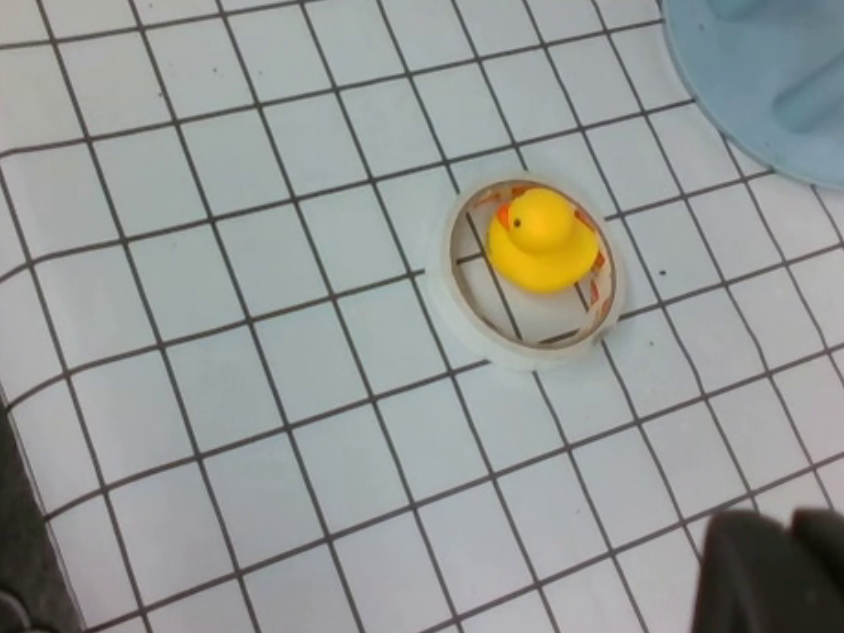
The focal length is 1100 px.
Camera-to-yellow rubber duck at 540,244 range? Reply in plain English.
Answer:
Somewhere near 18.8 inches.
Do you know how wide the yellow rubber duck at 540,244 is? Reply in plain English.
Answer:
About 1.9 inches.
